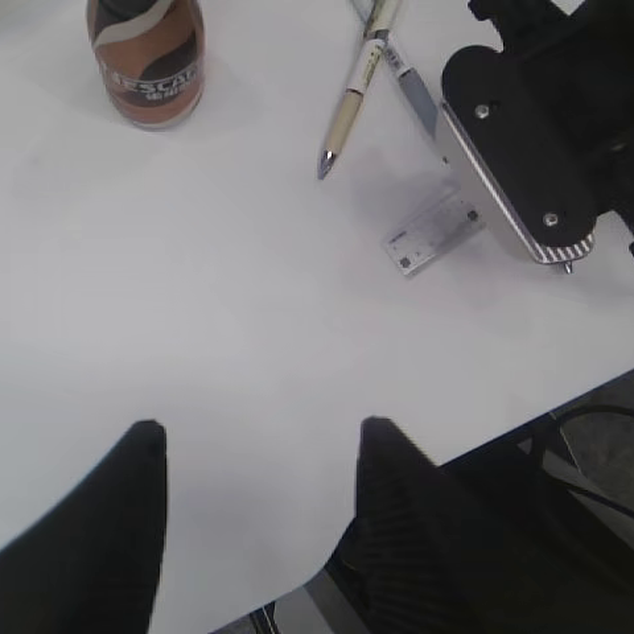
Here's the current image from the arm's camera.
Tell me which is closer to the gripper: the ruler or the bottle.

bottle

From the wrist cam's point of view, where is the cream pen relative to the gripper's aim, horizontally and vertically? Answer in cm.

right by 5.9, up by 4.5

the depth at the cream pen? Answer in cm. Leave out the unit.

39.2

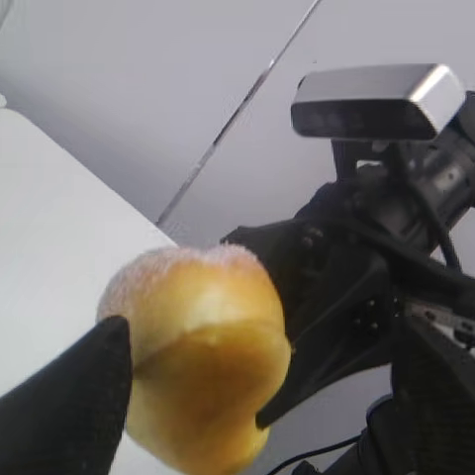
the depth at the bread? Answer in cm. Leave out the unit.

11.2

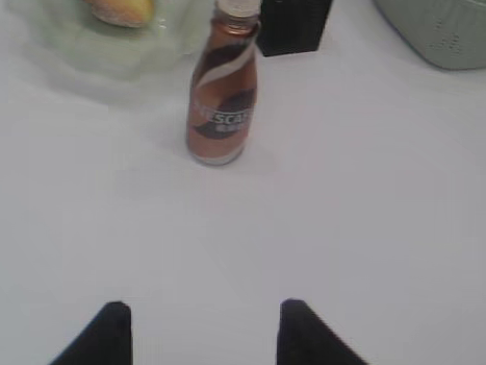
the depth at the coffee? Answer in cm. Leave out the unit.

40.5

